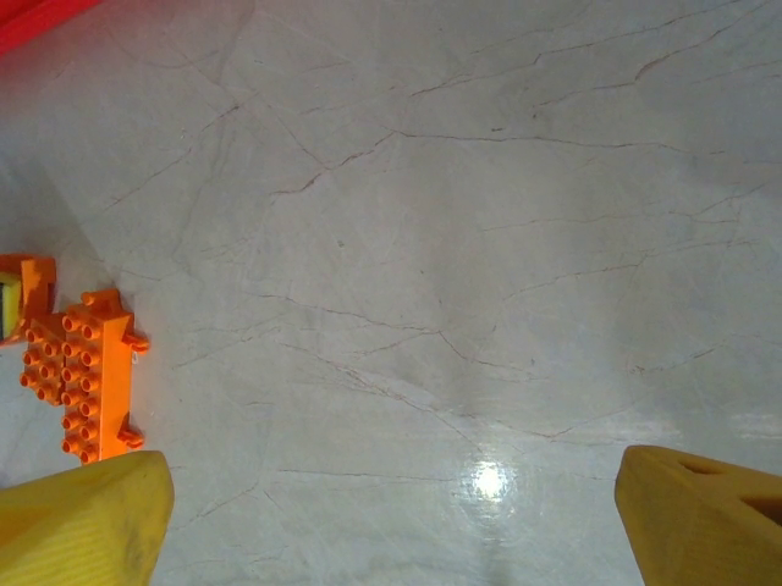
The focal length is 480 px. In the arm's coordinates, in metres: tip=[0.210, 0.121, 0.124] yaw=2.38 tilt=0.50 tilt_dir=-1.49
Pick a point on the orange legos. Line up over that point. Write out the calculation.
Orange legos: pixel (86, 379)
Going straight down, the gripper lands at: (496, 344)
Offset right in the image ≈ -0.227 m
Offset up in the image ≈ -0.034 m
Image right, in the arm's axes = (cos(yaw), sin(yaw)) = (cos(2.38), sin(2.38)) = (-0.724, 0.690)
Image up, in the arm's axes = (-sin(yaw), cos(yaw)) = (-0.690, -0.724)
Move = offset right × image right + offset up × image up = -0.227 × (-0.724, 0.690) + (-0.034) × (-0.690, -0.724) = (0.188, -0.132) m
New position = tip + move = (0.210, 0.121) + (0.188, -0.132) = (0.398, -0.011) m
Length of the move = √(0.188² + (-0.132)²) = 0.230 m
Already lined up (within 0.02 m)? 0.230 ≥ 0.02, so no
